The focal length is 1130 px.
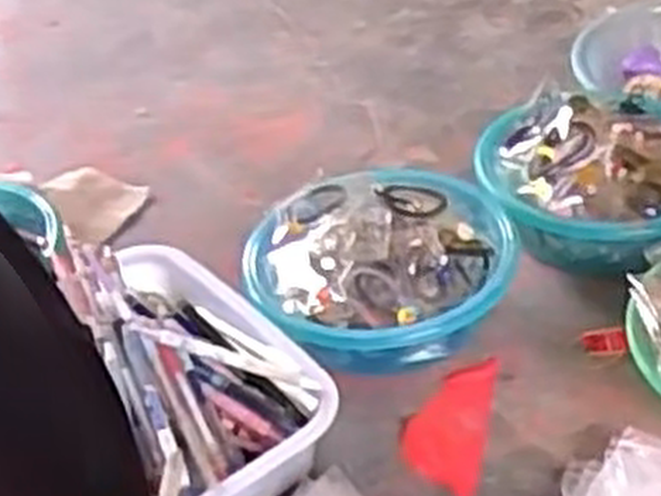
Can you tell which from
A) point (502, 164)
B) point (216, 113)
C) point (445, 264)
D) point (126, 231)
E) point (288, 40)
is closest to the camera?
point (445, 264)

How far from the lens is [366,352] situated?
2.901 feet

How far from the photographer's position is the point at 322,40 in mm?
1441

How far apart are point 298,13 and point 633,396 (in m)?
0.840

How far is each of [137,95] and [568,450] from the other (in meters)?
0.777

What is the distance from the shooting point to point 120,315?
857 millimetres

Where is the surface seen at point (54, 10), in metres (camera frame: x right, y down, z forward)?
(-0.394, -0.338, 1.628)

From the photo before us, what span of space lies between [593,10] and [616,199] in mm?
538

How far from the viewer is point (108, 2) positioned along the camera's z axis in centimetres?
164.4

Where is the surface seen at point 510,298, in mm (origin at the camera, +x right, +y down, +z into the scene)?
(155, 44, 968)

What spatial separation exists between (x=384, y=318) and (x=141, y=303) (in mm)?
192

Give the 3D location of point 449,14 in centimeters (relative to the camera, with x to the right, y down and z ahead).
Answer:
(15.3, -29.9, 144.9)

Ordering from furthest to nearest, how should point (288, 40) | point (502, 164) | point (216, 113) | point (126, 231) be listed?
point (288, 40) > point (216, 113) > point (126, 231) > point (502, 164)

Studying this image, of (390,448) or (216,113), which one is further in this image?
(216,113)

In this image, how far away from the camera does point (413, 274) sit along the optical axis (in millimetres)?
914

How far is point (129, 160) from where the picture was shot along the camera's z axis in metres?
1.286

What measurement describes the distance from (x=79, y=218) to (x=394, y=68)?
16.68 inches

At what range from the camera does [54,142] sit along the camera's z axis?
1354mm

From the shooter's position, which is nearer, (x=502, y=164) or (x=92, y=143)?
(x=502, y=164)

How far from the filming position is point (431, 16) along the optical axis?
4.768ft

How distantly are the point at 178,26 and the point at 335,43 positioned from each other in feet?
0.779

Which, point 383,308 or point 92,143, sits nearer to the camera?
point 383,308

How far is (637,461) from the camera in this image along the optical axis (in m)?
0.791
